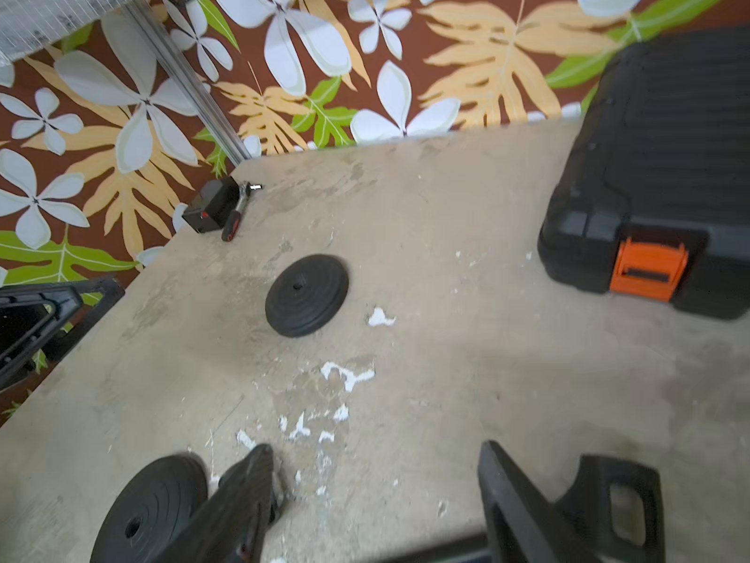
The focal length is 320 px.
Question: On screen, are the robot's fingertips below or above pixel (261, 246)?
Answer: The robot's fingertips appear below pixel (261, 246) in the photo.

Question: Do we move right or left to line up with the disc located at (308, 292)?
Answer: Left for the disc located at (308, 292).

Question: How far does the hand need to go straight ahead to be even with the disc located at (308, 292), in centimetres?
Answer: 26.9 centimetres more.

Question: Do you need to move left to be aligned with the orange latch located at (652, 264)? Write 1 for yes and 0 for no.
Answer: 0

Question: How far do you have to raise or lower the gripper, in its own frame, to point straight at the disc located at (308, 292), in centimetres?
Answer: It's 9.1 centimetres down.

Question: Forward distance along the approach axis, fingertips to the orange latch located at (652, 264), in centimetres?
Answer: 13.5 centimetres in the pointing direction.

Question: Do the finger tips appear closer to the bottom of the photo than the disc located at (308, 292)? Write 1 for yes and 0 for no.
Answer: 1.

